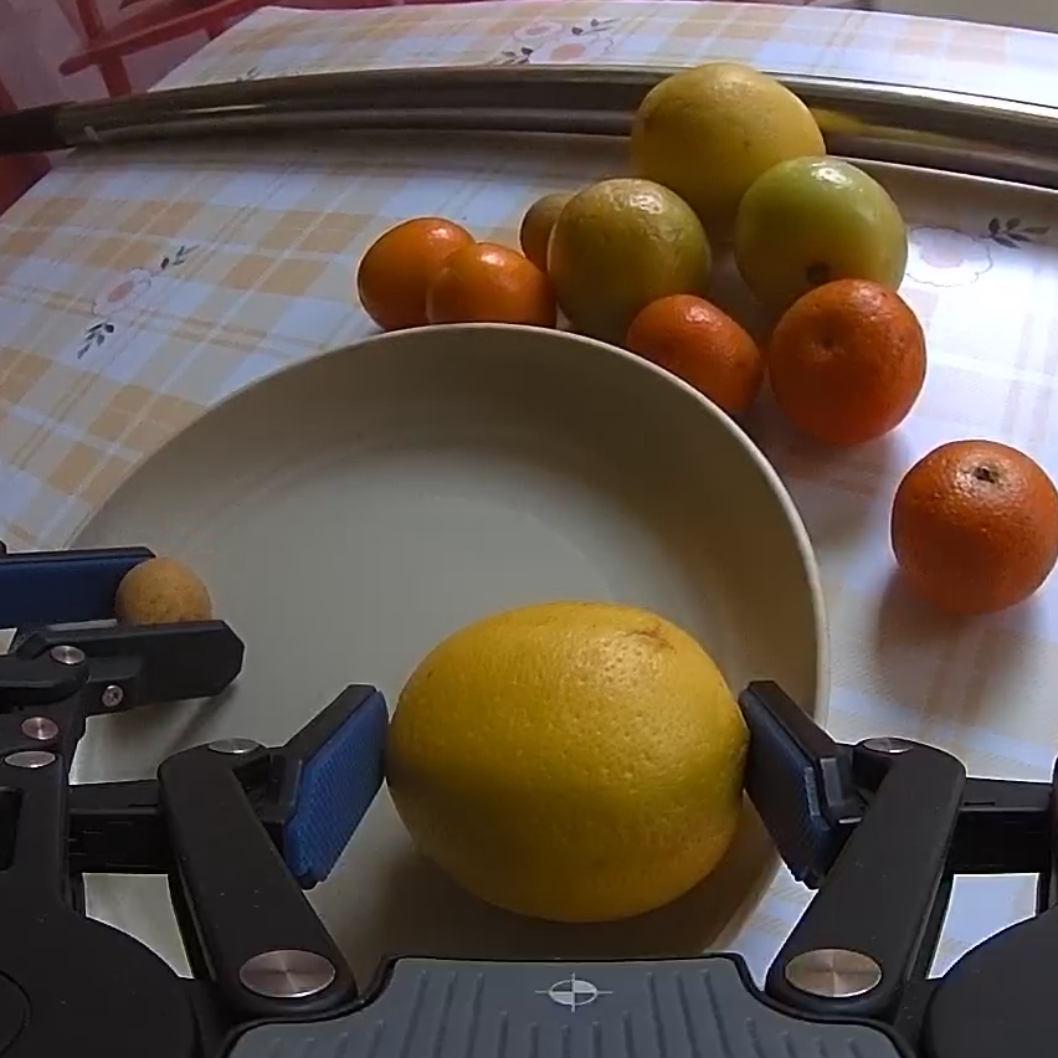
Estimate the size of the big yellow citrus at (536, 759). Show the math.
Actual span ≈ 4.9 cm
Edges: (388, 749), (743, 773)
Span in the image = √((743 - 388)² + (773 - 749)²) = 356 px
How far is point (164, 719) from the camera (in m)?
0.212
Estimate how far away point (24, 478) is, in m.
0.299
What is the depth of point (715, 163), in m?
0.248
